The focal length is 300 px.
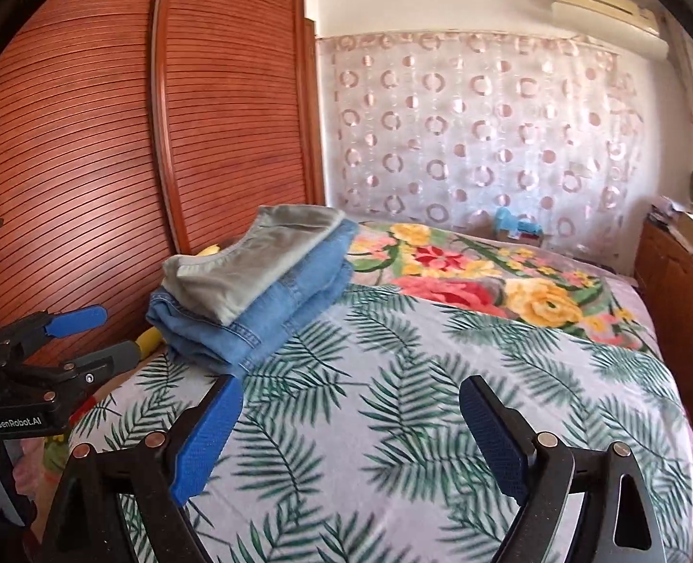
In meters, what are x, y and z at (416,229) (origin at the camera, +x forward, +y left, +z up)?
(1.430, -0.333, 0.252)

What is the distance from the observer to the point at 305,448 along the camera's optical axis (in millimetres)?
256

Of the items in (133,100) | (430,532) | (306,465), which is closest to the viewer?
(430,532)

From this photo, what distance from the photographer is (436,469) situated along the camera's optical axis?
225 millimetres

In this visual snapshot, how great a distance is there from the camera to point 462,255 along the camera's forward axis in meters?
1.200

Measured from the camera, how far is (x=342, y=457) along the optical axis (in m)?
0.245

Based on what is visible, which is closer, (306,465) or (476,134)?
(306,465)

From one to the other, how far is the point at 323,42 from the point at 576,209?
213.9 cm

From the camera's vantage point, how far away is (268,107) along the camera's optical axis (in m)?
1.024

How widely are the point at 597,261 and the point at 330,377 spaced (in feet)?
6.728

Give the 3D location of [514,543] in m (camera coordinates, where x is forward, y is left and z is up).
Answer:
(0.037, -0.034, -0.052)

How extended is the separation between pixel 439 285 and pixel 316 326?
0.650 meters

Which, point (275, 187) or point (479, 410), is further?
point (275, 187)

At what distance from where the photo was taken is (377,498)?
0.674 feet

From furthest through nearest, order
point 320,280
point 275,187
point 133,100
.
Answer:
point 275,187 > point 133,100 > point 320,280

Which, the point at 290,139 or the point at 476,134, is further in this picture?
the point at 476,134

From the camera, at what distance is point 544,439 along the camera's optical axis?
0.066 m

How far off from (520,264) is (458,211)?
0.924 m

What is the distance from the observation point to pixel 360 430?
0.895 feet

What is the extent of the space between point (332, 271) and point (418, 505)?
13.12 inches

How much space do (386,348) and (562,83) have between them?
1985 mm

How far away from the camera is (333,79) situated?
194.2 centimetres

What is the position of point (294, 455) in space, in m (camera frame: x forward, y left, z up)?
(0.247, 0.049, -0.159)
